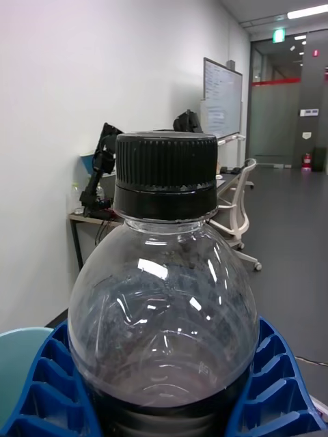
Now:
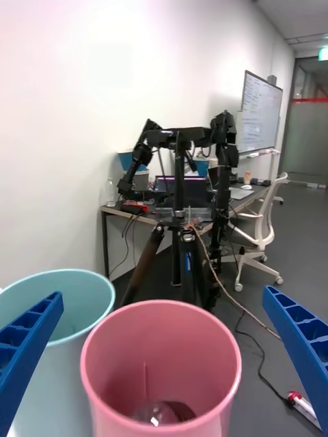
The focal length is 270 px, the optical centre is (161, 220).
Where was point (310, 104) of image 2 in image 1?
[269, 87]
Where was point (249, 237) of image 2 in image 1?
[225, 228]
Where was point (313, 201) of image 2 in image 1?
[282, 181]
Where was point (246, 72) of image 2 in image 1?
[205, 59]
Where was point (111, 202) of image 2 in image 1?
[79, 209]
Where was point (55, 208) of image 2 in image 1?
[18, 223]
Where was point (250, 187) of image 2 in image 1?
[221, 176]
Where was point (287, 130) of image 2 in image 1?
[250, 114]
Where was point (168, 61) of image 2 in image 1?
[123, 53]
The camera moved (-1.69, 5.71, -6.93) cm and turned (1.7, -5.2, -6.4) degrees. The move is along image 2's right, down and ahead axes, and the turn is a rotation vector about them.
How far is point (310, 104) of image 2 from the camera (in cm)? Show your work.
Match in image 1: (269, 87)
Lens distortion: small
Without the rotation = (269, 87) rotated by (-1.7, 5.2, 6.4) degrees = (311, 106)
Shift in y = 106 − 104 = 2 px, too small to triangulate
Depth ≈ 573.4 cm
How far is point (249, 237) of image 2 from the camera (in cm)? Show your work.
Match in image 1: (225, 228)
Lens distortion: small
Without the rotation = (225, 228) rotated by (-1.7, 5.2, 6.4) degrees = (250, 245)
Shift in y = 245 − 237 = 8 px, too small to triangulate
Depth ≈ 209.4 cm
